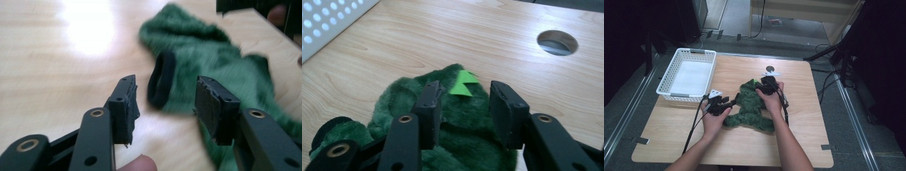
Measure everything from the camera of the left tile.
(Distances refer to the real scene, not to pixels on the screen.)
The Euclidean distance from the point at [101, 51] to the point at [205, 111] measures 0.118 meters.
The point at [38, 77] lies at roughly 0.121 meters from the camera.
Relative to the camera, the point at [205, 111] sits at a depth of 0.091 meters.
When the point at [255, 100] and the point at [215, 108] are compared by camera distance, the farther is the point at [255, 100].
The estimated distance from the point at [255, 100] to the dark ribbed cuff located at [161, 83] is 0.087 meters.
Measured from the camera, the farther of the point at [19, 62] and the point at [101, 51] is the point at [101, 51].
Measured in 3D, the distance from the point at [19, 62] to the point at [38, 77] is 0.020 meters.
